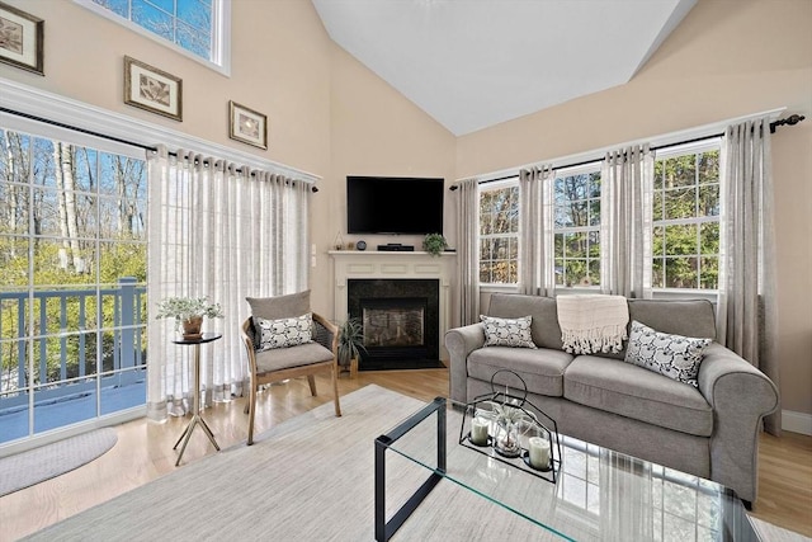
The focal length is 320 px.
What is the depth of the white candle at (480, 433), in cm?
160.5
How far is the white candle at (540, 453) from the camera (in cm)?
139.8
